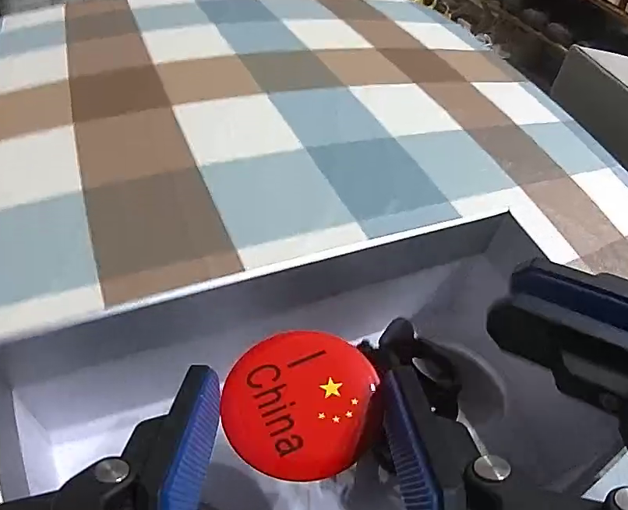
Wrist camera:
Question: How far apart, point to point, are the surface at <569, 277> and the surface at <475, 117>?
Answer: ~10.2 in

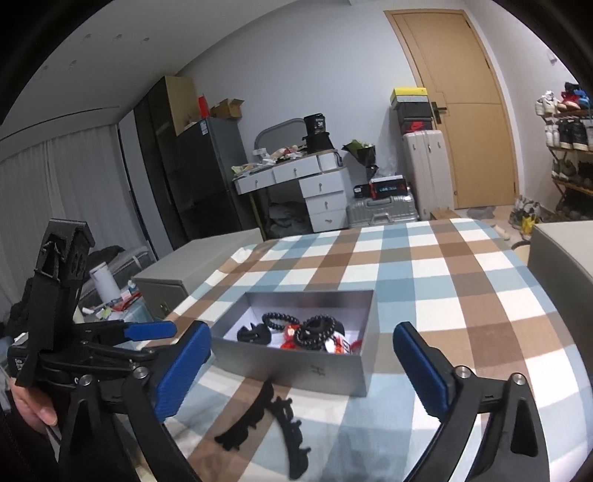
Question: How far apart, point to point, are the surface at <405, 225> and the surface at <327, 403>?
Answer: ~20.1 in

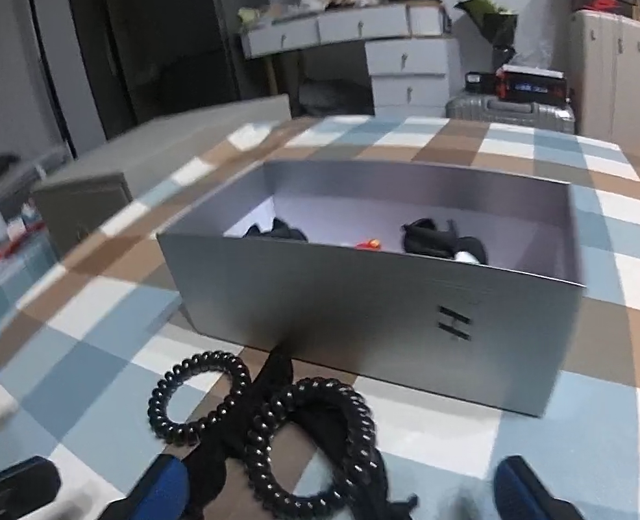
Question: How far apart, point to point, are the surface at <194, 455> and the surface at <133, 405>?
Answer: ~2.5 in

